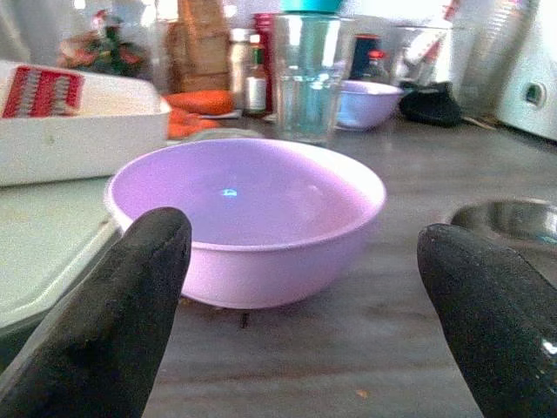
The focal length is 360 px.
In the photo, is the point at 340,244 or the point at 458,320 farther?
the point at 340,244

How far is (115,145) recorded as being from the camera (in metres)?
0.272

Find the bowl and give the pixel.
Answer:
(248,219)

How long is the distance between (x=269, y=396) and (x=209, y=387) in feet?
0.085

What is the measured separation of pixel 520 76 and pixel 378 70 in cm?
22.3

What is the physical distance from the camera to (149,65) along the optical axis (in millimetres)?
577

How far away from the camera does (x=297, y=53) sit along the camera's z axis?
0.332 meters

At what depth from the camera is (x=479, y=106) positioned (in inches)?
26.39

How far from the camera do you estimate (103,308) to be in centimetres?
5.9

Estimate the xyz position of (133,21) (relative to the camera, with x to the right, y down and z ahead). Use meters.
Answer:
(-0.247, -0.312, 0.580)

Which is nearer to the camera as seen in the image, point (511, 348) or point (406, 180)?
point (511, 348)

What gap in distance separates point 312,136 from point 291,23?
109 millimetres

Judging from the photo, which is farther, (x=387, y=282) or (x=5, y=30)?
(x=5, y=30)

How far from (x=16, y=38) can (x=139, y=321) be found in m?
0.786

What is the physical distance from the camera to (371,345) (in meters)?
0.173

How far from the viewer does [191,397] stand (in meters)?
0.144

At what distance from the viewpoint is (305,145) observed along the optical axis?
24.9 cm

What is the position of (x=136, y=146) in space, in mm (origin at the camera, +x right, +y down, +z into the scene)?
(-116, -49, 279)
